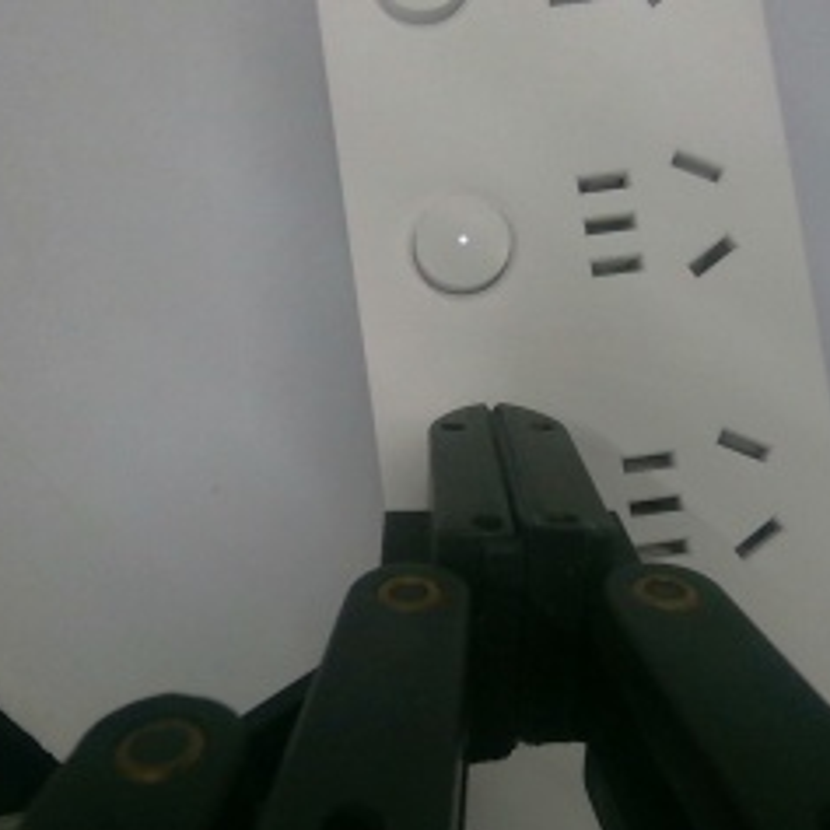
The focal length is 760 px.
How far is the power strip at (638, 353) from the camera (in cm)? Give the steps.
Actual span ≈ 6.5 cm
Edge pixels: (373, 396), (812, 325)
Span in the image = √((812 - 373)² + (396 - 325)²) = 445 px
Distance from the camera = focal length × actual span / span in the image = 760 × 6.5 / 445 = 11.1 cm
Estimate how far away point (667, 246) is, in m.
0.111
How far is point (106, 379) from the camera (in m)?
0.142
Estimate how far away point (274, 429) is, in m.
0.142
